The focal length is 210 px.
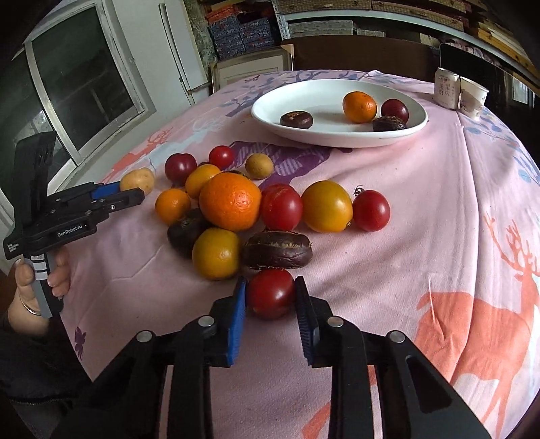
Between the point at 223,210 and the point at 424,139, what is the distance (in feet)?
0.88

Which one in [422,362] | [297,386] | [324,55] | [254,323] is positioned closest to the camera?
[422,362]

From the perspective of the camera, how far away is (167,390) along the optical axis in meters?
0.09

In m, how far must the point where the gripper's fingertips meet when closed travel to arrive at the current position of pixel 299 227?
0.05

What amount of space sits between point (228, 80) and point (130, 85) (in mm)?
696

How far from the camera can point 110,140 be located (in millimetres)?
888

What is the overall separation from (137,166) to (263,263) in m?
0.35

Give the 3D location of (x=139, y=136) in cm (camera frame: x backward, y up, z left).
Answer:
(-101.5, 58.4, 82.4)

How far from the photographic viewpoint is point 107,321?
0.401ft

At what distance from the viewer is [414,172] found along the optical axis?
0.17 m

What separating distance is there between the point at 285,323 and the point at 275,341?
12 millimetres

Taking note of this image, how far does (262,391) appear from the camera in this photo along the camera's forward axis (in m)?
0.09

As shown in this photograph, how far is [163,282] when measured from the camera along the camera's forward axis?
152mm

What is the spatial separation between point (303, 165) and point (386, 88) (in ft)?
0.83

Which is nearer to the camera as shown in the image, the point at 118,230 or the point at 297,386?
the point at 297,386

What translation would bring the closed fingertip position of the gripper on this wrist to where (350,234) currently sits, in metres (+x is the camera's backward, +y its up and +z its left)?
(-0.016, 0.033, -0.057)

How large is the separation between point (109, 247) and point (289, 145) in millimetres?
256

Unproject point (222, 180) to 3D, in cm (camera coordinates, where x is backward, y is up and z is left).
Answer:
(-13.0, 3.2, 3.2)

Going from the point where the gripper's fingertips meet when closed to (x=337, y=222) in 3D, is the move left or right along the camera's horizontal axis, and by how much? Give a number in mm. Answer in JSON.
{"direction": "right", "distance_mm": 42}

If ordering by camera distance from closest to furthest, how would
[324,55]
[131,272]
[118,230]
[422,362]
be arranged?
[422,362], [131,272], [118,230], [324,55]

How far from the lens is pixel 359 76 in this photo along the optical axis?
1.352ft

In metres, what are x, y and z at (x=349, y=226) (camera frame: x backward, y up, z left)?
(-0.150, 0.003, -0.059)

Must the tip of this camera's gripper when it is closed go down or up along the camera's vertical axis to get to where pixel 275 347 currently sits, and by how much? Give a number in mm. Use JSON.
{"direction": "down", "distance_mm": 30}

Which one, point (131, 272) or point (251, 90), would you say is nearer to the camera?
point (131, 272)

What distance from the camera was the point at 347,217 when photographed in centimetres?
13.2

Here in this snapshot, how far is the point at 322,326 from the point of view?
7.8cm

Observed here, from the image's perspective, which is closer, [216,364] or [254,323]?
[216,364]
